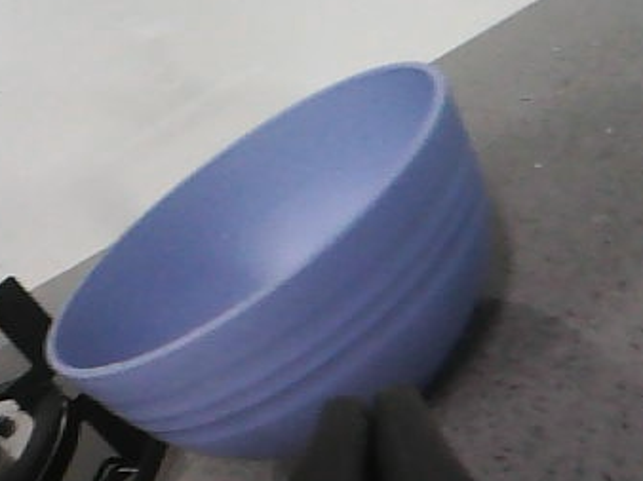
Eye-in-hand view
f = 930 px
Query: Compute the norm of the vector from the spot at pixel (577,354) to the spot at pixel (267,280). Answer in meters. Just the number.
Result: 0.132
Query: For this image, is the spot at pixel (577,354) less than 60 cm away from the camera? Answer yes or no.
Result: yes
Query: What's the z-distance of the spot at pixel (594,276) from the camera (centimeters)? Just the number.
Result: 27.9
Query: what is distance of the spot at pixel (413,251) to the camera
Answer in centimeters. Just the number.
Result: 23.4
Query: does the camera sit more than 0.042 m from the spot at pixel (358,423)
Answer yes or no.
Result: yes
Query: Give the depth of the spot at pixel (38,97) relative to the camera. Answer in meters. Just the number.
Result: 0.604
